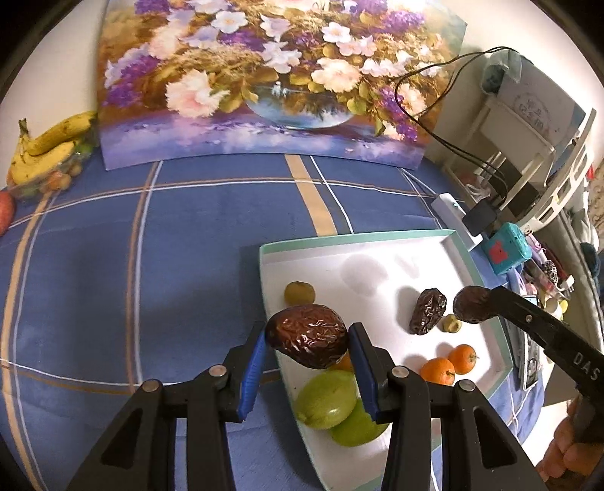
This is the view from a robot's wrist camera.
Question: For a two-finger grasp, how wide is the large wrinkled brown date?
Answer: ~1.6 inches

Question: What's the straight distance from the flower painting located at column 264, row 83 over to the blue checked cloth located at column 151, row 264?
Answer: ~10.6 inches

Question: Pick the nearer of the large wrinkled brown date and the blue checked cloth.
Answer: the large wrinkled brown date

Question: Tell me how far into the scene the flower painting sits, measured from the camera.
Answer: ~9.5 inches

